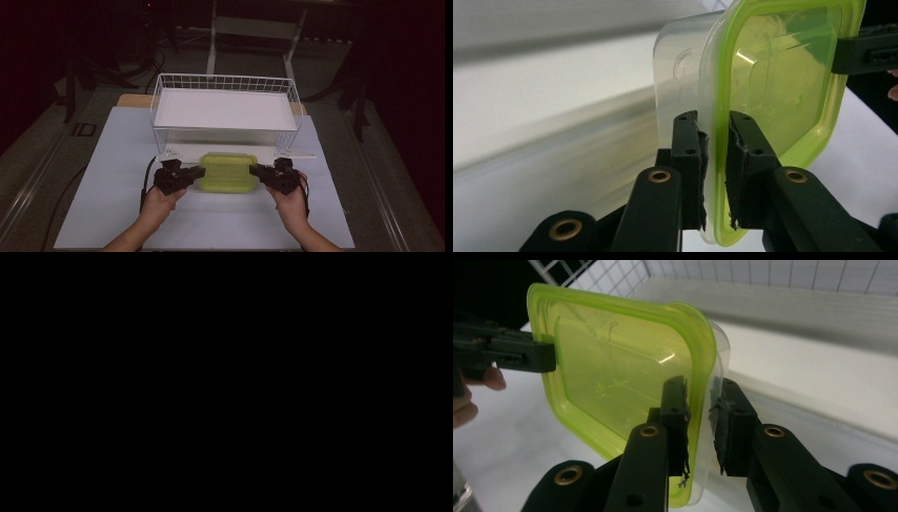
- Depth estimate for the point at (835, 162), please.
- 31.8 centimeters
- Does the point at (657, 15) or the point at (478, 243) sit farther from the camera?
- the point at (657, 15)
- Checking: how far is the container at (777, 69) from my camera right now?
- 16.6 centimeters
